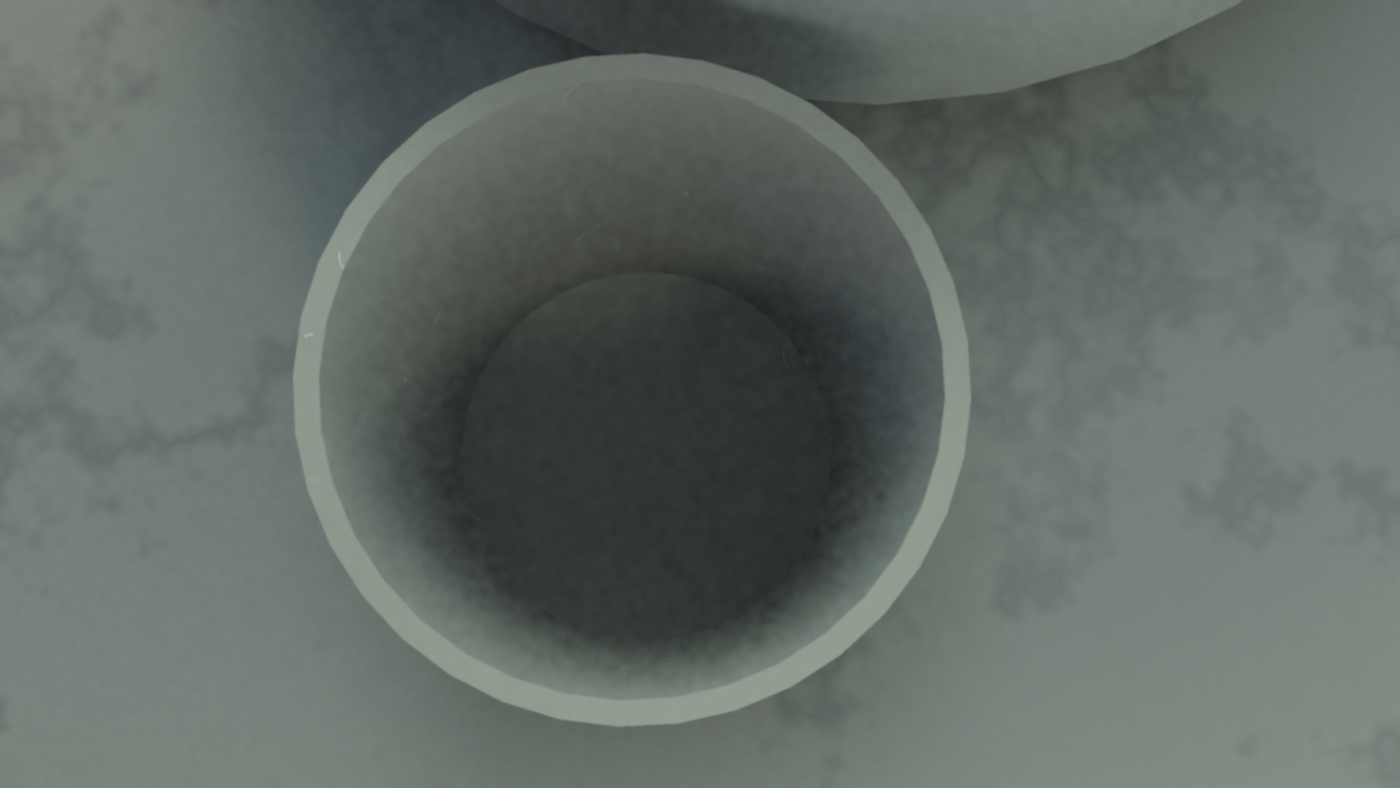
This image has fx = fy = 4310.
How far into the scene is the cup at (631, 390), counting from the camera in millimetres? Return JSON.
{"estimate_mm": 571}
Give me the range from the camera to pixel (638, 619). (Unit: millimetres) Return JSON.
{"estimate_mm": 567}
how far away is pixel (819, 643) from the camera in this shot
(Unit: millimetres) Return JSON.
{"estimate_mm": 494}
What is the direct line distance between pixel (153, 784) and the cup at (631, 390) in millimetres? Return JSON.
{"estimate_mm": 82}
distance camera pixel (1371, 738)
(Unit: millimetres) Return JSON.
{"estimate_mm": 568}
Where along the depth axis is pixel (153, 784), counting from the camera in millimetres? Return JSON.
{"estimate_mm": 569}
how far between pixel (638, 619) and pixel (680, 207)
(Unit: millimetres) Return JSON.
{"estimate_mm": 58}
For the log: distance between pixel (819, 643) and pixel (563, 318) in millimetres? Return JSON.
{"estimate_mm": 93}
